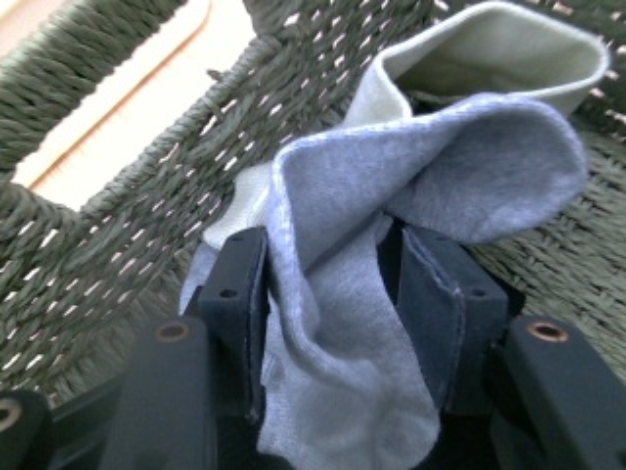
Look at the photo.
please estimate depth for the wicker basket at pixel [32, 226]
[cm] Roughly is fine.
11

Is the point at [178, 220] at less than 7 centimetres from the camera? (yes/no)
No.

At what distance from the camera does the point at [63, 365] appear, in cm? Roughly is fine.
17

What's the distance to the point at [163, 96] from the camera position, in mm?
227

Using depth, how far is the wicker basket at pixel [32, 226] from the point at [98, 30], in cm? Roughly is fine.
6

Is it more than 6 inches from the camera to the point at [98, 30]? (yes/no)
No.

